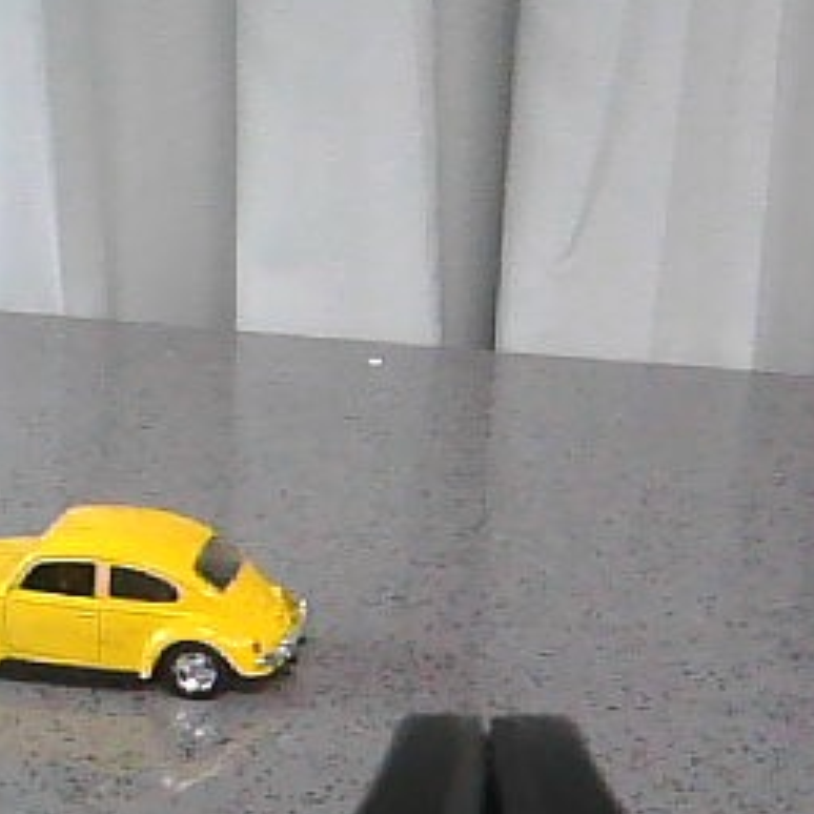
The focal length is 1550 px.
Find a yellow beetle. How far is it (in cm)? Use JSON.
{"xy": [140, 591], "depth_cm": 41.1}
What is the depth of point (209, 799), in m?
0.37
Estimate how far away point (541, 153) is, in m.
0.73
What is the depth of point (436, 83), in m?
0.73
